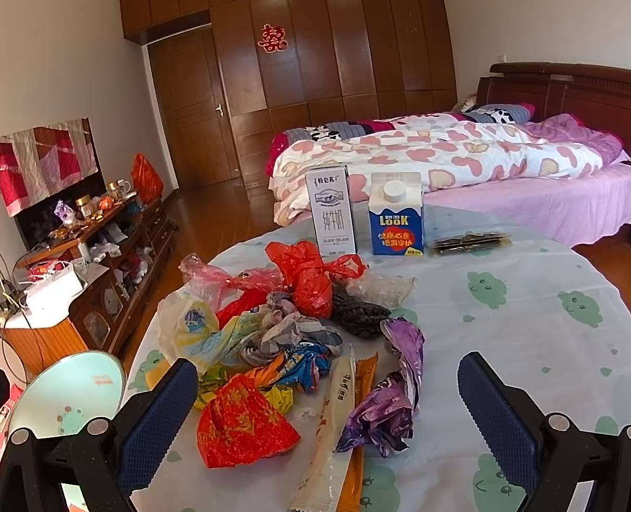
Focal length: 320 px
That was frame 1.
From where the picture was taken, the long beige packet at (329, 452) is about 18cm away.
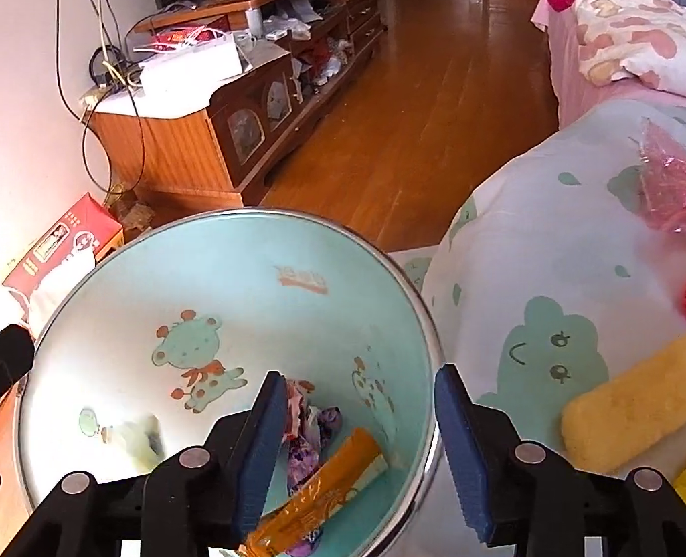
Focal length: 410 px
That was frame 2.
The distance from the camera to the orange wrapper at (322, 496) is 29cm.
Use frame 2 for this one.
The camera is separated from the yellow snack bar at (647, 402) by 10cm.
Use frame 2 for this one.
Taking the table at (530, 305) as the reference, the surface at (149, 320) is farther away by 11cm.
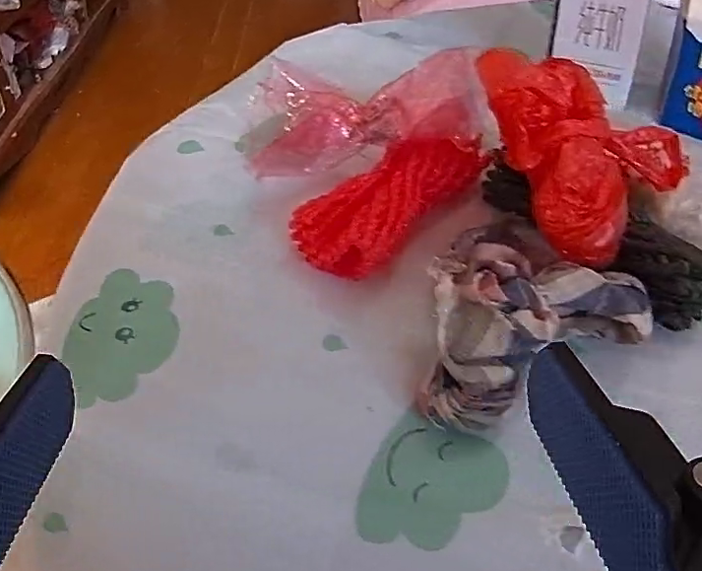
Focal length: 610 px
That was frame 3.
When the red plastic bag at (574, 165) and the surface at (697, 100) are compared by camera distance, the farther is the surface at (697, 100).
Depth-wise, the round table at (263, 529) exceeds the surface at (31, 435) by 9cm.
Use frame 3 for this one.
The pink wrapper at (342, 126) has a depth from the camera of 28cm.
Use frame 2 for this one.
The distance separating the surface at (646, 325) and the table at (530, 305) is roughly 6cm.
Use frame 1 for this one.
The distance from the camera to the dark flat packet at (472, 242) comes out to 41cm.
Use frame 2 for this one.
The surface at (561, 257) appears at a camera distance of 17cm.
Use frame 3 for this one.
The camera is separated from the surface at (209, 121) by 32cm.
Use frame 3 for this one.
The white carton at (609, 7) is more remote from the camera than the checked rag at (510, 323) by 10cm.
